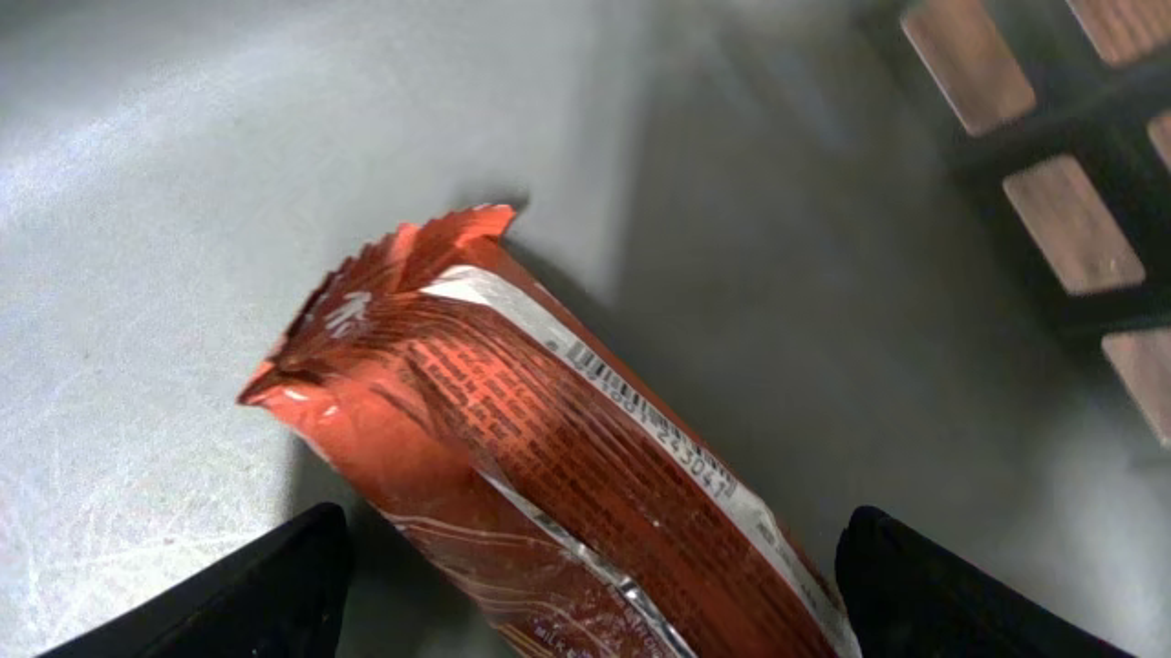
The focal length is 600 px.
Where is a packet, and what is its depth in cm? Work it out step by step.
Location: (436, 375)
Edges: (454, 583), (662, 405)
Apparent size = sqrt((662 - 454)^2 + (583 - 405)^2) = 274 px
Actual size: about 3.8 cm
Distance = focal length * actual size / apparent size = 600 * 3.8 / 274 = 8.3 cm
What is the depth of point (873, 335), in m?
0.120
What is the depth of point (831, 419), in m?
0.116
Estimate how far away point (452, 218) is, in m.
0.094
